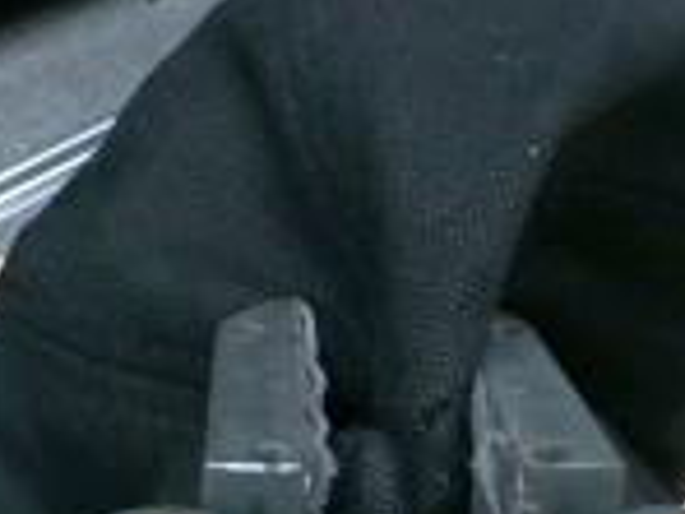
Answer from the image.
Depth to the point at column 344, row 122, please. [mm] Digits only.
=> 111
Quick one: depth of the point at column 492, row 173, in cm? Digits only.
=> 9.7
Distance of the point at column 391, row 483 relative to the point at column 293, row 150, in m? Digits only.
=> 0.045
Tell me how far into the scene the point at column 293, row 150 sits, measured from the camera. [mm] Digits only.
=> 119
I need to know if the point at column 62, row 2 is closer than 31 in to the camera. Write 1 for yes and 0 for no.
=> 0
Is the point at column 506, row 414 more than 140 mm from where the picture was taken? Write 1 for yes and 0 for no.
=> 0
